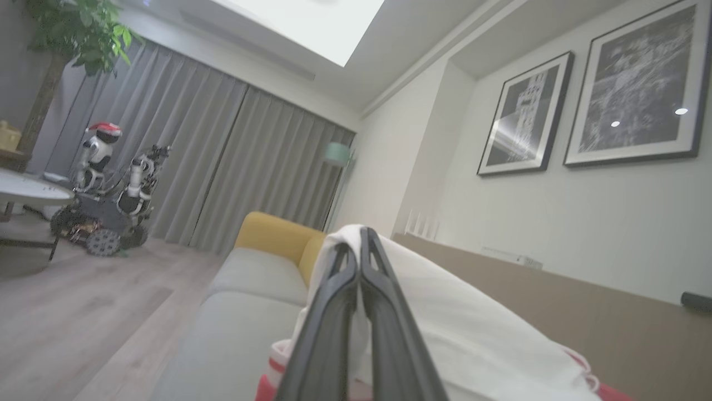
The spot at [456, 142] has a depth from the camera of 1.93m.
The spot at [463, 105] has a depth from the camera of 1.94m.
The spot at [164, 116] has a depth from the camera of 2.96m.
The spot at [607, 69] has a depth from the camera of 1.07m.
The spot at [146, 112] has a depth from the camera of 2.90m.
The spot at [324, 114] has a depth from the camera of 3.51m.
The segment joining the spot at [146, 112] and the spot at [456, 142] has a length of 3.23m.
